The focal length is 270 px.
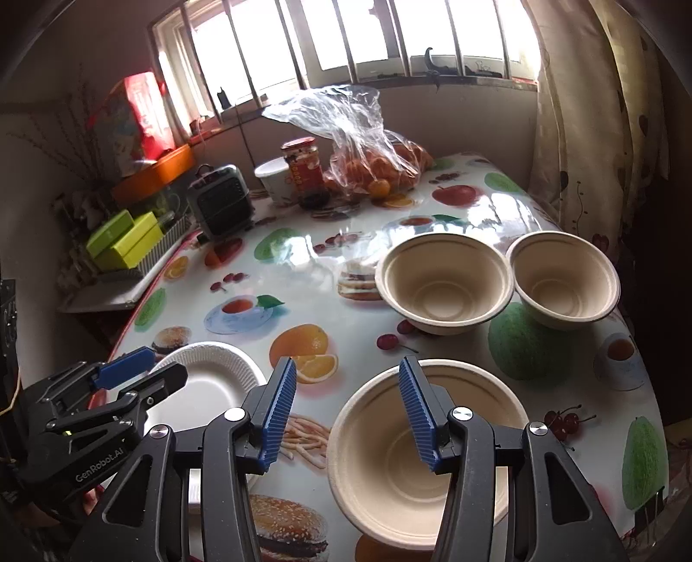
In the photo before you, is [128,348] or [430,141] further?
[430,141]

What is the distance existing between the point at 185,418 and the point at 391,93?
0.751 m

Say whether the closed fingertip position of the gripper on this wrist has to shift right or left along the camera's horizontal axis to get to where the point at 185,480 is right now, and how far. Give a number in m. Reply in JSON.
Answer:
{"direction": "left", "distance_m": 0.051}

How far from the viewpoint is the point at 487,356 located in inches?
8.39

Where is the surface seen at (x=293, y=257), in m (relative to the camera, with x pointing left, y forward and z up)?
(0.076, 0.388, 0.055)

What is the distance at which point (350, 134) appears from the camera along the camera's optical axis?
447 mm

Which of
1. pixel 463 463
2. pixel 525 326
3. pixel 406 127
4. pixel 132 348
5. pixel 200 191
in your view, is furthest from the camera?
pixel 406 127

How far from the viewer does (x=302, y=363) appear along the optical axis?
0.835 ft

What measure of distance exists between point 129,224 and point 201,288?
356 millimetres

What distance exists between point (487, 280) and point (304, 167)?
361mm

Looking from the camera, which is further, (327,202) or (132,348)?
(327,202)

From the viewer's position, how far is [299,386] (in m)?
0.237

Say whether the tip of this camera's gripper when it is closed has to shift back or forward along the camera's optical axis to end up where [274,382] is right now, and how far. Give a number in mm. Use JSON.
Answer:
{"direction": "back", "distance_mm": 33}

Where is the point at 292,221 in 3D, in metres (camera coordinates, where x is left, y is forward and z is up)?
(0.098, 0.474, 0.135)

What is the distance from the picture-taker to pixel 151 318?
1.214 feet

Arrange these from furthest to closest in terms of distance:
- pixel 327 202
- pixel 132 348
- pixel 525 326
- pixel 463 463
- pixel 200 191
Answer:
pixel 327 202, pixel 200 191, pixel 132 348, pixel 525 326, pixel 463 463

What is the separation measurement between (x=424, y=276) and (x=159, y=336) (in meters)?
0.385

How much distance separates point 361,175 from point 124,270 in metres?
0.608

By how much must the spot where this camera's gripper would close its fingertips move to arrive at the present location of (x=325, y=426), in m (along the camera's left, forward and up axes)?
(0.018, 0.074, -0.075)

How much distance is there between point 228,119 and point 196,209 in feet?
1.340

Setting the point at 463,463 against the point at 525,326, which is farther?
the point at 525,326

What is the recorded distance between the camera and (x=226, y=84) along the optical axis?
21.49 inches

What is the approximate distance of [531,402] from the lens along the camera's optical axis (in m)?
0.170

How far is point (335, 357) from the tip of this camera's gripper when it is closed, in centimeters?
12.6

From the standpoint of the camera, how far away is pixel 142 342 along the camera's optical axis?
0.333 metres

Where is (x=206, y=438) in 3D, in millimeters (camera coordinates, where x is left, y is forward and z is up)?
(40, 61, -42)

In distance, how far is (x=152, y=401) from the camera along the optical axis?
0.392ft
